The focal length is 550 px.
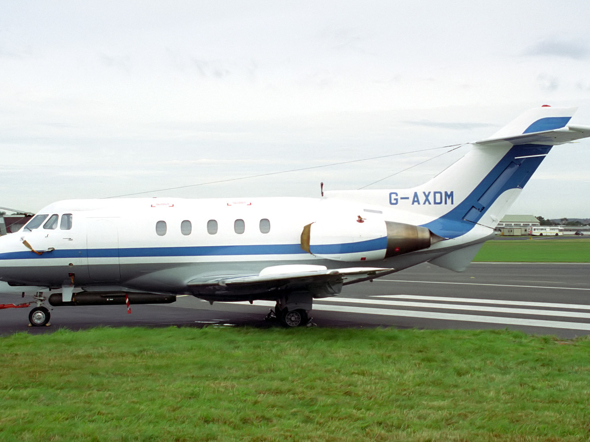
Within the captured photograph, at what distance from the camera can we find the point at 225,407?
6.85 m

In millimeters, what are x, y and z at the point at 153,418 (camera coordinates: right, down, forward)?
(-1641, 2292, 6420)

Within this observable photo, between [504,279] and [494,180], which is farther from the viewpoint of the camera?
[504,279]

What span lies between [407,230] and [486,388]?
238 inches

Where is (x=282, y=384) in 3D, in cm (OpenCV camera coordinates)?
(-18, 234, 795)

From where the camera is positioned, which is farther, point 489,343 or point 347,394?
point 489,343

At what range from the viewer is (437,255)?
14.6 m

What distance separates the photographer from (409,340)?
450 inches

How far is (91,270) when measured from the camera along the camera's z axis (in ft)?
44.5

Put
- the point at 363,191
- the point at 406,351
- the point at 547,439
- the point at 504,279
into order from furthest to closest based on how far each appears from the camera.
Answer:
the point at 504,279 → the point at 363,191 → the point at 406,351 → the point at 547,439

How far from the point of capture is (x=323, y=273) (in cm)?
1160

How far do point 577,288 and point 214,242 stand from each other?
51.1 ft

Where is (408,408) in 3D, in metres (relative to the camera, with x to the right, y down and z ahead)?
(1.41, 2.34, 6.99)

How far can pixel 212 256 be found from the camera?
13518mm

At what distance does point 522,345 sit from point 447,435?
579cm

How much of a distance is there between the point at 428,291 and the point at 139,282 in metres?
11.7

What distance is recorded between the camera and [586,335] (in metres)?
12.7

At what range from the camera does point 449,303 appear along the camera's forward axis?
17819 mm

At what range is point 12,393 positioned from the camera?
7419 mm

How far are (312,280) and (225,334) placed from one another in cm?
223

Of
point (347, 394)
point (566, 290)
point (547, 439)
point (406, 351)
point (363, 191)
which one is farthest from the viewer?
point (566, 290)

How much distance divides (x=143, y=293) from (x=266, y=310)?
4.15 m

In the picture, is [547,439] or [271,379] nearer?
[547,439]
